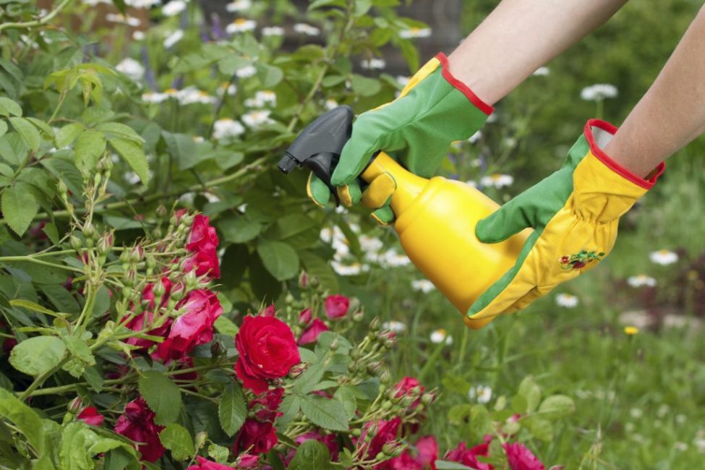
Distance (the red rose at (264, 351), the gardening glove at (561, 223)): 0.32 m
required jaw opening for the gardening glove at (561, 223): 0.10 m
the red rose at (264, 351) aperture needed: 0.06 m
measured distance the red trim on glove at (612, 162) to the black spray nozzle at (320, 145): 0.28 m
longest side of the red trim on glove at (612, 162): 0.08 m
